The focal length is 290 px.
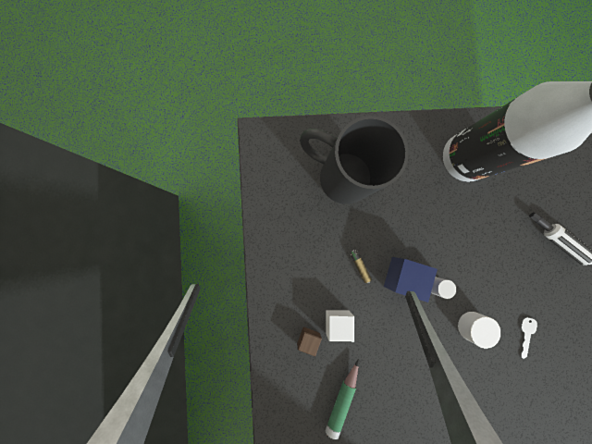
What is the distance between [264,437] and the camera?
0.36m

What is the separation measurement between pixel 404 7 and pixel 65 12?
1.23 metres

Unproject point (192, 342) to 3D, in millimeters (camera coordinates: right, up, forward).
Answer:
(-349, -409, 980)

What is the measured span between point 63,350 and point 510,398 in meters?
0.65

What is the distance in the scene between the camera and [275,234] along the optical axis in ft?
1.23

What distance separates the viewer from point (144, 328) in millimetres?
719

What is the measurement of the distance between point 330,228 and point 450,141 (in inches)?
7.71

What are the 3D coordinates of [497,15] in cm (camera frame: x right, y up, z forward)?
(76.0, 78.1, 109.4)

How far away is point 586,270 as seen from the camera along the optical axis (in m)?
0.39

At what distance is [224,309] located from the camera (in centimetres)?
99.1

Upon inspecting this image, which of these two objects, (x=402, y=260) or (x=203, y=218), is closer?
(x=402, y=260)

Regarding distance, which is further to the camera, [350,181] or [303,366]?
[303,366]

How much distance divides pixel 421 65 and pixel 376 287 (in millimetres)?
1027

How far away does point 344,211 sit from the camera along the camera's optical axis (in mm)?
379

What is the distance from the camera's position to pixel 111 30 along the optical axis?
103.4 cm

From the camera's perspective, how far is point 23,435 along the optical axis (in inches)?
15.09

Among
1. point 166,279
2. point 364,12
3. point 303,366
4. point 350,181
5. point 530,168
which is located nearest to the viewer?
point 350,181

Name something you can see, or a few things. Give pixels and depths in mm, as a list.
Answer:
- marker (342, 403): 348 mm
- cylinder (479, 329): 349 mm
- cap (443, 288): 351 mm
- bottle (523, 131): 261 mm
- cube (339, 326): 341 mm
- block (309, 341): 345 mm
